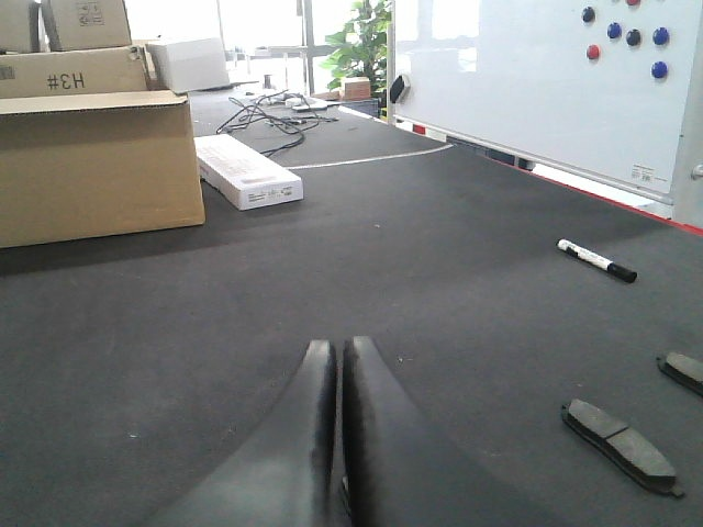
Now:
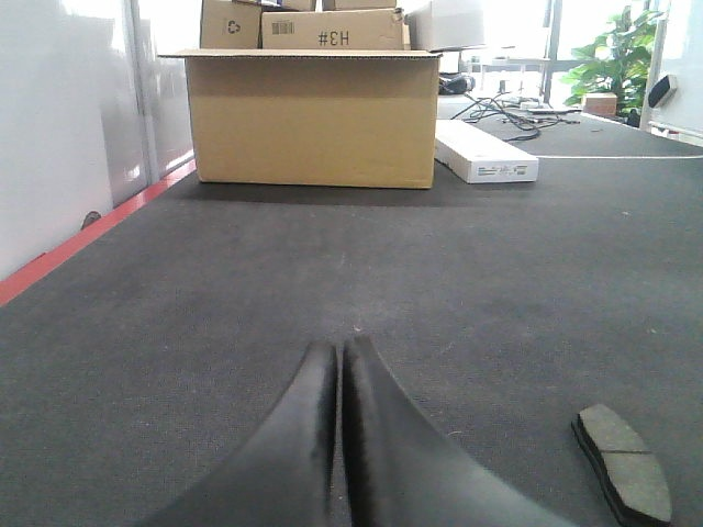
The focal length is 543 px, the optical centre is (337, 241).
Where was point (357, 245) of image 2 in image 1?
[128, 317]
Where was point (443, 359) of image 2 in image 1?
[223, 448]
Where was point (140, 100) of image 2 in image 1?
out of view
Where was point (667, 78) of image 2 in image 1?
[401, 77]
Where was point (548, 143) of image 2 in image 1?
[312, 149]
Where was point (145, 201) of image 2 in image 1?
out of view
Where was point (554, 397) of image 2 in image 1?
hidden
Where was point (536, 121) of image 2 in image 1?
[300, 122]
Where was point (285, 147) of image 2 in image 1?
[29, 205]
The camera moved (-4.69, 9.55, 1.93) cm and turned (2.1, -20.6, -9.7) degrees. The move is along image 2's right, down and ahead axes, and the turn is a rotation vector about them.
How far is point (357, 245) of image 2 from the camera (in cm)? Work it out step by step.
Same point in image 1: (128, 317)
Lens distortion: small
Without the rotation = (128, 317) rotated by (-2.1, 20.6, 9.7) degrees = (321, 313)
Disparity in y = 313 - 245 = 68 px
Pixels from centre = 313 - 241 = 72 px
Depth = (focal length × move down - pixels from centre × move ahead) / disparity = (543 × 9.55 - 72 × 1.93) / 68 = (5185.65 - 138.96) / 68 = 5046.69 / 68 = 74.2 cm
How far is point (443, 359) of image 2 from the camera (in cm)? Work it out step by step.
Same point in image 1: (223, 448)
Lens distortion: small
Without the rotation = (223, 448) rotated by (-2.1, 20.6, 9.7) degrees = (384, 461)
Disparity in y = 461 - 359 = 102 px
Pixels from centre = 461 - 241 = 220 px
Depth = (focal length × move down - pixels from centre × move ahead) / disparity = (543 × 9.55 - 220 × 1.93) / 102 = (5185.65 - 424.6) / 102 = 4761.05 / 102 = 46.7 cm
